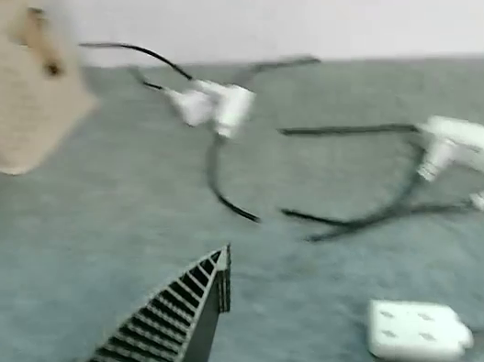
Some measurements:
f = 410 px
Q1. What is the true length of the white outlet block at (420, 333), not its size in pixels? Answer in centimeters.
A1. 5.9 centimeters, roughly.

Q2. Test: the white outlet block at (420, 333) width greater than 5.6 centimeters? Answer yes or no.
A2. No.

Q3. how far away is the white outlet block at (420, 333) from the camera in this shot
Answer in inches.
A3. It's roughly 9.4 inches from the lens.

